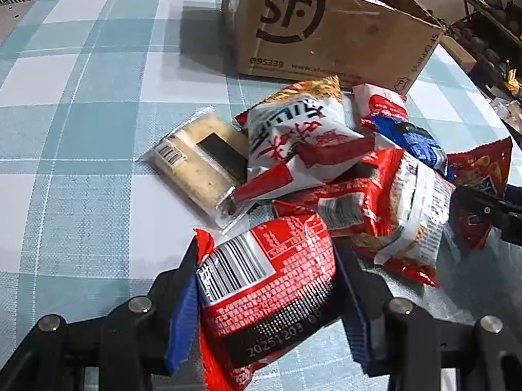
width (the barcode at pixel x=237, y=264) (centimeters): 2.4
lens-to-small red snack packet at pixel x=266, y=283 distance (centimeters): 9.9
true distance the barcode at pixel x=237, y=264 to the small red snack packet at pixel x=266, y=283 (centimeters): 1.1
